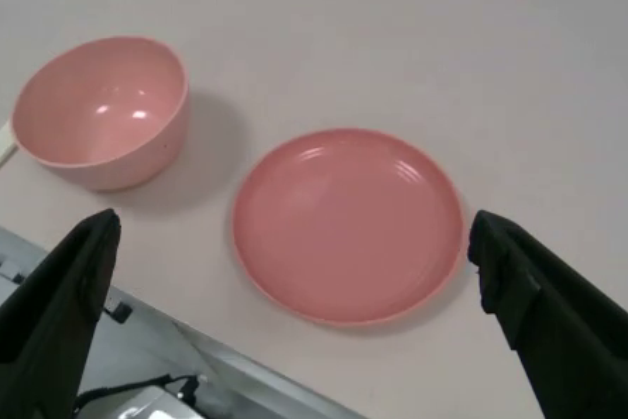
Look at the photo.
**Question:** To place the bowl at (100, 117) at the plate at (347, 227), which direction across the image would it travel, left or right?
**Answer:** right

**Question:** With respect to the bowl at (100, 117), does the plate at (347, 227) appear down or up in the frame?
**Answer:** down

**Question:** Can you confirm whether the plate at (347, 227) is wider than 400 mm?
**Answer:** no

